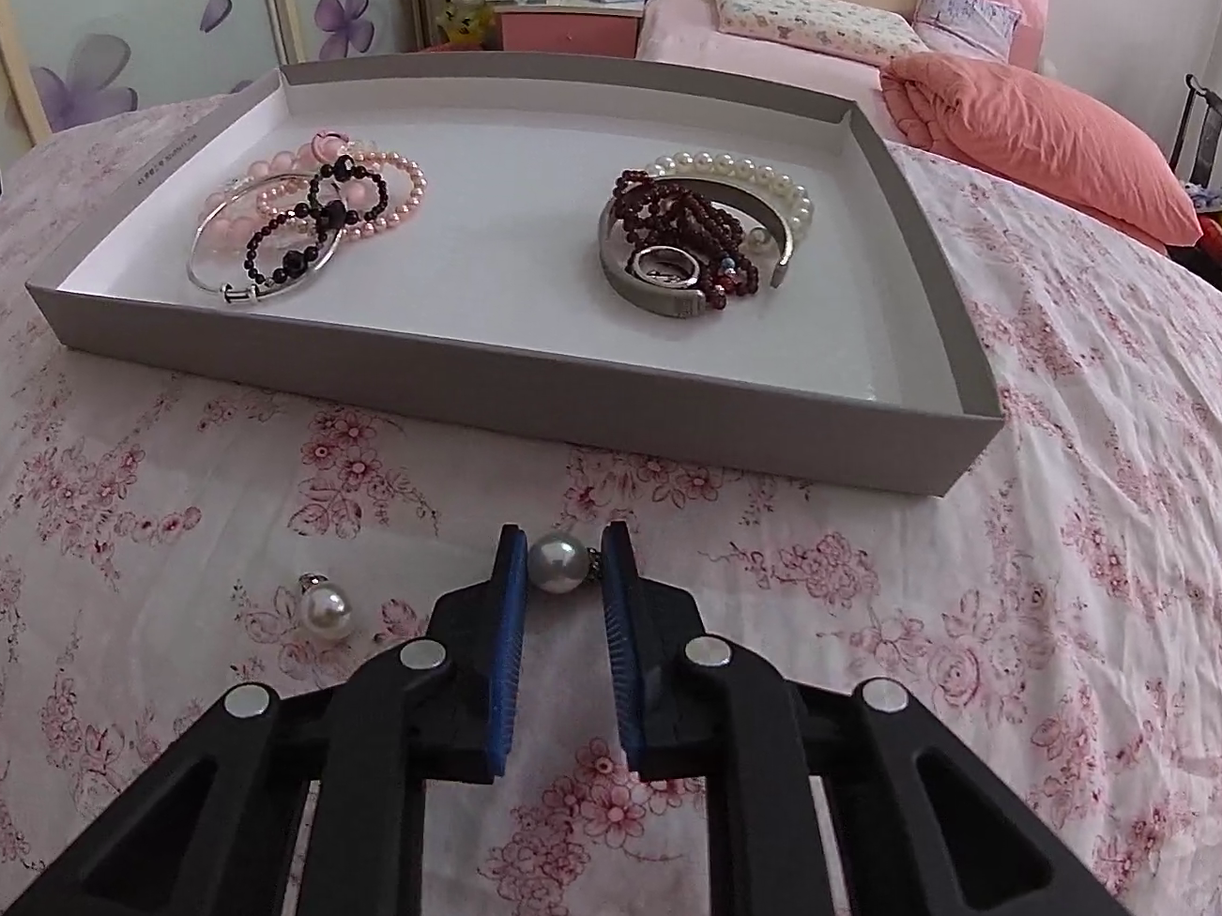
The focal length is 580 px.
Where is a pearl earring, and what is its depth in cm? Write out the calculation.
Pixel: (557, 563)
Endpoints: (563, 531), (563, 593)
Apparent span = 593 - 531 = 62 px
Actual span ~ 1.3 cm
Depth = focal length * actual span / apparent span = 580 * 1.3 / 62 = 12.2 cm
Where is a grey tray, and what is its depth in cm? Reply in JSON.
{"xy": [473, 350], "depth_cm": 12.1}
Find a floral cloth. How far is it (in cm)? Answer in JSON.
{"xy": [99, 491], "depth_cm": 13.3}
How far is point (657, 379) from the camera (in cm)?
11.7
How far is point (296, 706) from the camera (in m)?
0.07
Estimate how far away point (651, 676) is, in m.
0.07
